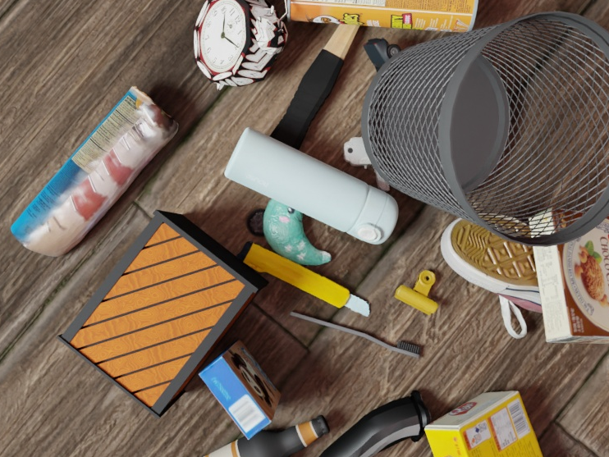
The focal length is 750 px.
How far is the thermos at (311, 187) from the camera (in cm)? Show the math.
Edge pixels: (233, 150), (395, 227)
True size parallel to the image plane ≈ 21.2 cm
Size in pixels = √((395 - 233)² + (227 - 150)²) = 179 px
Depth = focal length · true size / size in pixels = 750 · 21.2 / 179 = 88.8 cm
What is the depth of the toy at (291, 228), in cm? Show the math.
Edge pixels: (270, 199), (316, 266)
True size parallel to the image plane ≈ 10.0 cm
Size in pixels = √((316 - 270)² + (266 - 199)²) = 81 px
Depth = focal length · true size / size in pixels = 750 · 10.0 / 81 = 92.6 cm
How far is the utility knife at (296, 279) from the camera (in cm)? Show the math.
Edge pixels: (242, 250), (369, 312)
True size parallel to the image plane ≈ 17.3 cm
Size in pixels = √((369 - 242)² + (312 - 250)²) = 141 px
Depth = focal length · true size / size in pixels = 750 · 17.3 / 141 = 92.0 cm
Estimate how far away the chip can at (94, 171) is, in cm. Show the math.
Edge pixels: (157, 105), (28, 249)
True size parallel to the image plane ≈ 23.5 cm
Size in pixels = √((157 - 28)² + (249 - 105)²) = 193 px
Depth = focal length · true size / size in pixels = 750 · 23.5 / 193 = 91.3 cm
